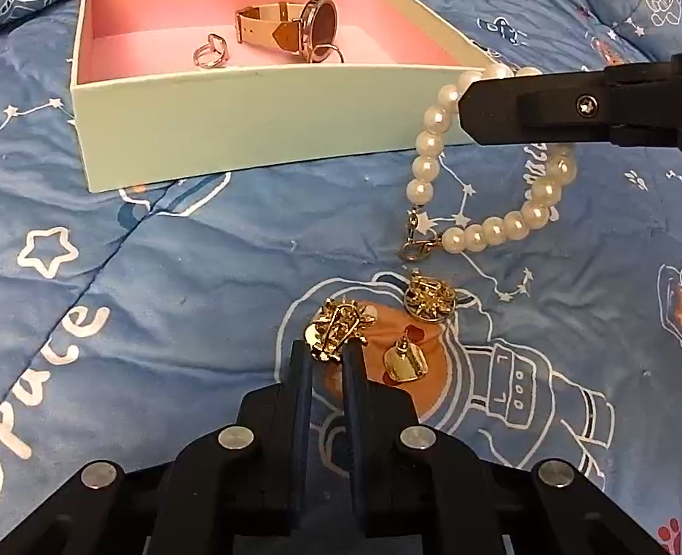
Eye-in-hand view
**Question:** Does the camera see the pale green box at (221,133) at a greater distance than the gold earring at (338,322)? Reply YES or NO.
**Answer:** YES

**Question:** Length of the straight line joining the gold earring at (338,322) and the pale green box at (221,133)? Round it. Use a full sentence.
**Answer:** As the crow flies, the gold earring at (338,322) to the pale green box at (221,133) is 3in.

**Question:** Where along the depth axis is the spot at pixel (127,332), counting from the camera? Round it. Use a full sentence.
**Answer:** Relative to the camera, the spot at pixel (127,332) sits at a depth of 5in.

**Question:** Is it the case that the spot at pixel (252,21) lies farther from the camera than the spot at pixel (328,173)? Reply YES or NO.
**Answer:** YES

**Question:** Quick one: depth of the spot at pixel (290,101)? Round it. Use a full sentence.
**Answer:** The camera is separated from the spot at pixel (290,101) by 6in.

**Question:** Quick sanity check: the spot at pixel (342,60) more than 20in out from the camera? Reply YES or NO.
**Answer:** NO

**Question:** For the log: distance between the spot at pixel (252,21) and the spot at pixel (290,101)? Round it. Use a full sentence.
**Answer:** A straight line from the spot at pixel (252,21) to the spot at pixel (290,101) would be 4in long.

